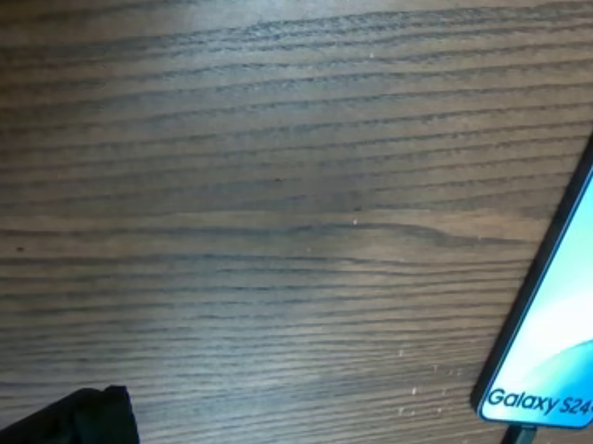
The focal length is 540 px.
Need the farther of the spot at pixel column 420, row 396 and the spot at pixel column 455, row 152 from the camera. Tell me briefly.
Answer: I'd go with the spot at pixel column 420, row 396.
For the log: distance between the spot at pixel column 66, row 431 and the spot at pixel column 387, row 401? Tell me briefly.
Answer: I'd say 17.0 cm.
which is deeper the spot at pixel column 240, row 103 or the spot at pixel column 66, row 431
Tell me briefly.
Answer: The spot at pixel column 240, row 103 is deeper.
From this vantage point, how far off is the spot at pixel column 392, row 349? Tell me briefly.
Answer: That's 22.1 cm.
From where this photo was taken, how far away is the spot at pixel column 387, row 401? Tell me briefly.
Answer: The spot at pixel column 387, row 401 sits about 23.1 cm away.
